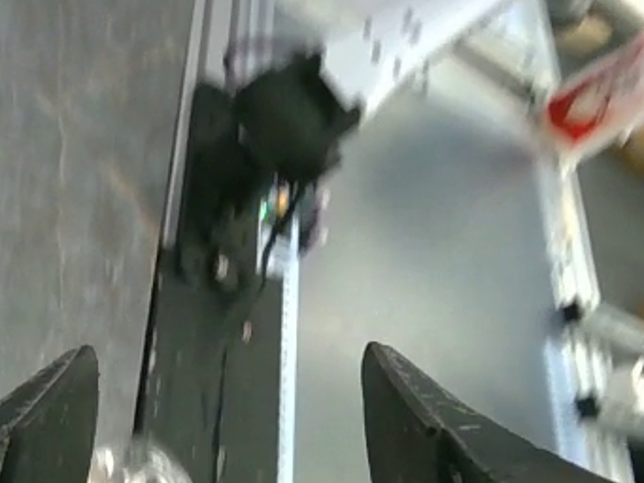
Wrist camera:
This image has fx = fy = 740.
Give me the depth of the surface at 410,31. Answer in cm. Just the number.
51

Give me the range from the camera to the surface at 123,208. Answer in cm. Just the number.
55

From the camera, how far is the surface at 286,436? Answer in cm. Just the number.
56

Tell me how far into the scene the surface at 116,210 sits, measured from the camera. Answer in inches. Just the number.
21

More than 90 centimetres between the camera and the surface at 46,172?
no

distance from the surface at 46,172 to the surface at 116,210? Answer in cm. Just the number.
6

